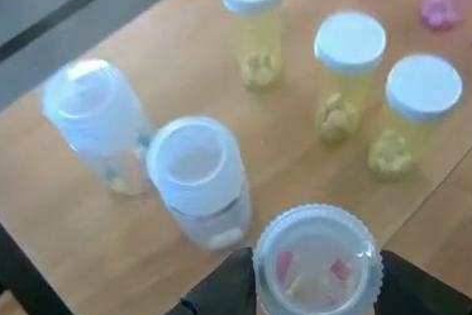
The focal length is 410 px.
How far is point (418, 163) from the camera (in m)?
0.205
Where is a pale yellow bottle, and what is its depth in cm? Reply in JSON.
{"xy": [425, 86], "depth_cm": 15.1}
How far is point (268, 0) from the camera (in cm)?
17.0
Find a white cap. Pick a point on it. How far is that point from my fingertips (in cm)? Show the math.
Where the fingertips would meet: at (322, 271), depth ≈ 11.0 cm
White cap: at (349, 39), depth ≈ 16.0 cm
Ahead = object depth − fingertip depth = 16.0 − 11.0 = 5.0 cm
Right of the fingertips ≈ 1.6 cm
Down from the fingertips ≈ -8.2 cm
Total distance = √(ahead² + right² + down²) = √(5.0² + 1.6² + (-8.2)²) = 9.7 cm
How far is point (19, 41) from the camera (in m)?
1.467
